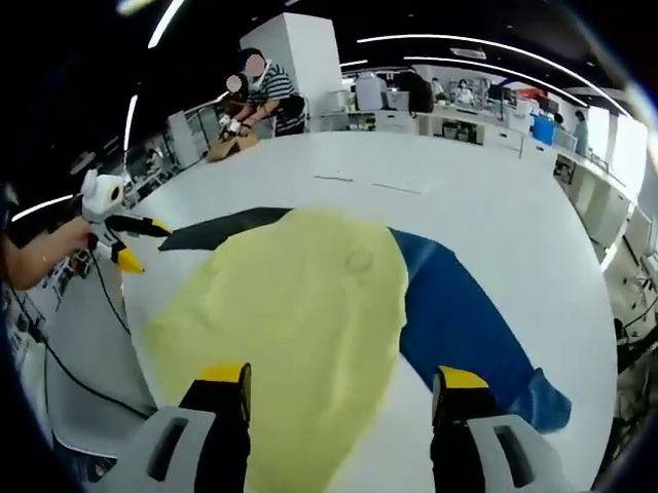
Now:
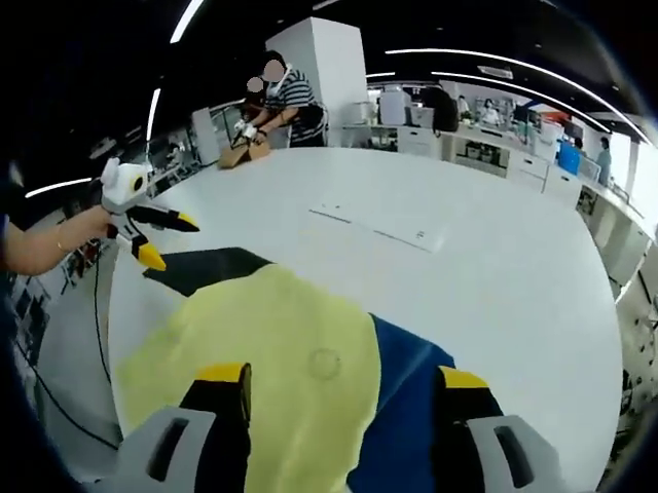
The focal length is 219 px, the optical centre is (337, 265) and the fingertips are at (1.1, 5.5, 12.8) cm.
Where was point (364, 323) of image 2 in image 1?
[382, 231]
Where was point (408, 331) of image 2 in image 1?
[415, 235]
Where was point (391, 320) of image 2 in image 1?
[403, 230]
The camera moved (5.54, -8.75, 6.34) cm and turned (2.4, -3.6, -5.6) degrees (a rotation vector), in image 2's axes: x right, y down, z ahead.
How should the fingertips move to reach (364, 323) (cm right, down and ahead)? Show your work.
Match in image 1: (382, 231)
Lens distortion: small
Corrected for the turn = (382, 231) rotated by (-2.4, 3.6, 5.6) degrees = (399, 245)
Parallax in y = 245 − 323 = -78 px
Pixels from centre = 245 − 265 = -20 px
Depth = (focal length × move down − pixels from centre × move ahead) ÷ parallax = (219 × (-8.75) − (-20) × 6.34) ÷ (-78) = (-1916.25 − (-126.8)) ÷ (-78) = -1789.45 ÷ (-78) = 22.9 cm
Right of the camera ≈ 2.9 cm
Down from the camera ≈ 6.2 cm
Offset = (right, down, depth) − fingertips = (2.9, 6.2, 22.9) − (1.1, 5.5, 12.8) = (1.8, 0.7, 10.1) cm
Between the fingers? no
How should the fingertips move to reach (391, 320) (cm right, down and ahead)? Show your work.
Match in image 1: (403, 230)
Lens distortion: small
Corrected for the turn = (403, 230) rotated by (-2.4, 3.6, 5.6) degrees = (421, 246)
Parallax in y = 246 − 320 = -74 px
Pixels from centre = 246 − 265 = -19 px
Depth = (focal length × move down − pixels from centre × move ahead) ÷ parallax = (219 × (-8.75) − (-19) × 6.34) ÷ (-74) = (-1916.25 − (-120.46)) ÷ (-74) = -1795.79 ÷ (-74) = 24.3 cm
Right of the camera ≈ 6.2 cm
Down from the camera ≈ 6.4 cm
Offset = (right, down, depth) − fingertips = (6.2, 6.4, 24.3) − (1.1, 5.5, 12.8) = (5.1, 0.9, 11.5) cm
Between the fingers? no
